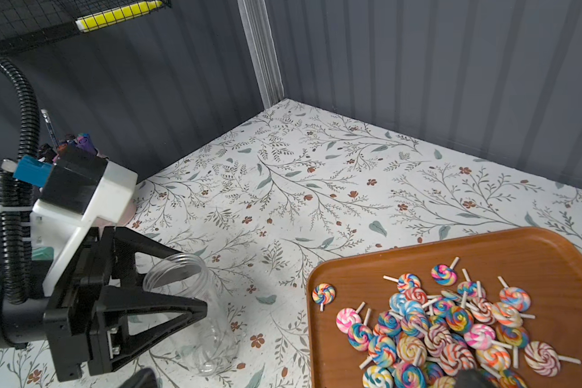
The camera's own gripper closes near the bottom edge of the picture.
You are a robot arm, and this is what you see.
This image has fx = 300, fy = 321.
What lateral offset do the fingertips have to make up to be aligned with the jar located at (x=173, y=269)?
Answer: The lateral move that lines the hand up with the jar located at (x=173, y=269) is 0.129 m left.
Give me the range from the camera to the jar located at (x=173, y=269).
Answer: In camera coordinates, the jar located at (x=173, y=269) has a depth of 0.278 m.
